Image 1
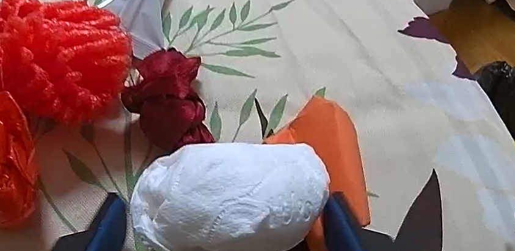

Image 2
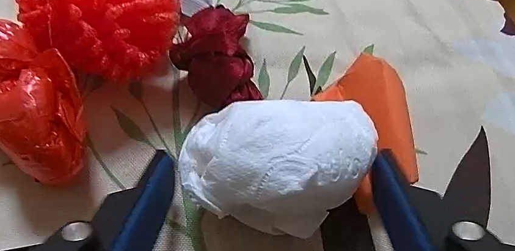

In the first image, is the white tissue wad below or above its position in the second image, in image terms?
below
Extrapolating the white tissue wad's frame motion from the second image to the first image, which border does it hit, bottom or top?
bottom
